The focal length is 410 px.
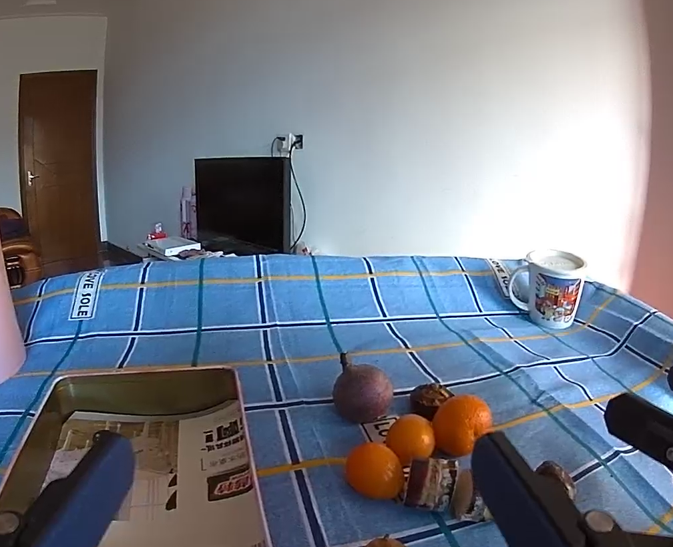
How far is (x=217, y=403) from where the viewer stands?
30.8 centimetres

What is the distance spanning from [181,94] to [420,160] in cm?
191.6

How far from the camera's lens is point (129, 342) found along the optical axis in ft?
1.365

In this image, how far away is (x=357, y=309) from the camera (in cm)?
52.6

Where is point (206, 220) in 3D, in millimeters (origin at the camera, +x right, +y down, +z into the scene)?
(-721, -310, 2200)

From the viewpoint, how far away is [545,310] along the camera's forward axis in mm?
539

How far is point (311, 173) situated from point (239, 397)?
65.51 inches

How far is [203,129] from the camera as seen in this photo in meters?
2.385

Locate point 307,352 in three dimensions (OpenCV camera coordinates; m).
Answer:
(-0.031, 0.085, 0.430)

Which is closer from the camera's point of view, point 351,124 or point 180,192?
point 351,124

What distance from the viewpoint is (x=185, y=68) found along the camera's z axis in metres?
2.441

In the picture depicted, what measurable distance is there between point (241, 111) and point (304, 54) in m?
0.551

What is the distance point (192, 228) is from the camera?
241.4 cm

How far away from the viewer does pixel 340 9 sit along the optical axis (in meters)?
1.541

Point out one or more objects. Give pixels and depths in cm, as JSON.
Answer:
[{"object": "printed mug", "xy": [552, 289], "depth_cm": 52.1}, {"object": "open pink tin", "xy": [152, 482], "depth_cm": 22.5}, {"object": "purple round fruit", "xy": [362, 394], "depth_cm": 30.2}]

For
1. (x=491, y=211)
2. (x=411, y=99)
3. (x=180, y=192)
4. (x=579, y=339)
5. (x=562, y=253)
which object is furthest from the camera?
(x=180, y=192)

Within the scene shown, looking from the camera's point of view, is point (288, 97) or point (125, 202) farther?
point (125, 202)

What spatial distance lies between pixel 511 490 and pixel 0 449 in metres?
0.342
